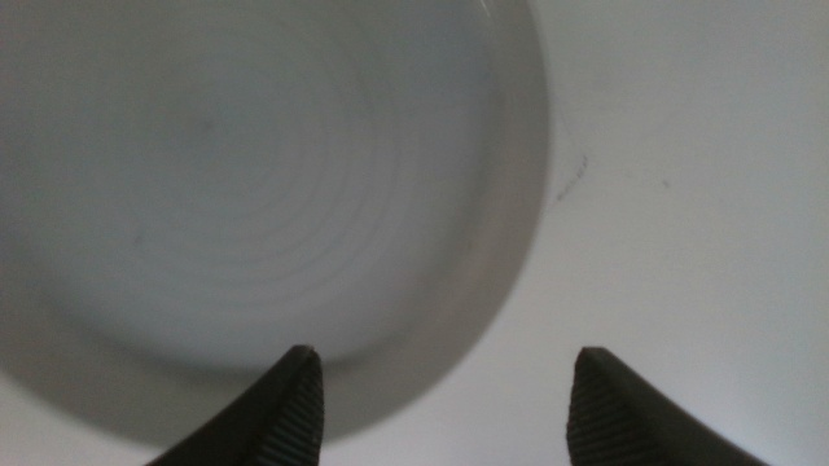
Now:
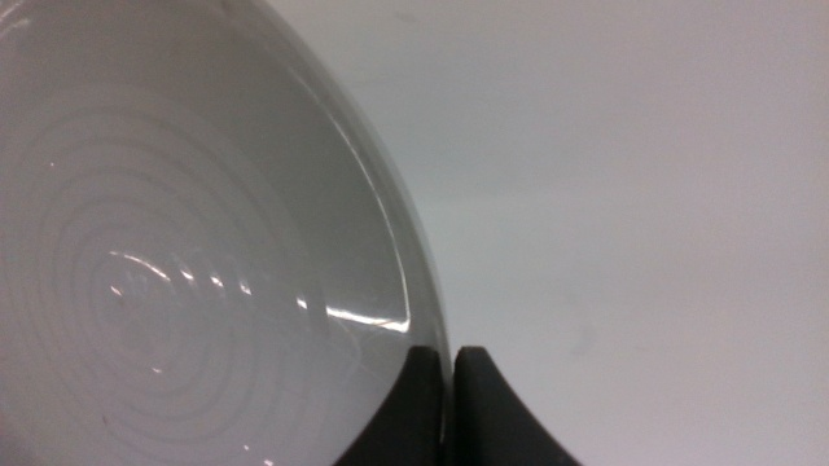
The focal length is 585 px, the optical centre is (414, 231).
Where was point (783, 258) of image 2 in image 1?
out of view
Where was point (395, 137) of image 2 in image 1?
out of view
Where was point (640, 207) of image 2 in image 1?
out of view
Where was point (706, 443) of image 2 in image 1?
[720, 326]
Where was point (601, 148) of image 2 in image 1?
out of view
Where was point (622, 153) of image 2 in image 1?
out of view
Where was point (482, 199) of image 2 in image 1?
out of view
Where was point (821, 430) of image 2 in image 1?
out of view
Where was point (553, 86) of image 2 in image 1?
out of view
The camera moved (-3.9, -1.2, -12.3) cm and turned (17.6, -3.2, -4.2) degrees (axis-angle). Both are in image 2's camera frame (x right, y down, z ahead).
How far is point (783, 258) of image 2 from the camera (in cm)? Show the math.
Same point in image 1: out of view, so can't triangulate
Depth: about 28.3 cm
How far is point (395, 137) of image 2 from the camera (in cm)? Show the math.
Same point in image 1: out of view, so can't triangulate
Depth: about 30.5 cm
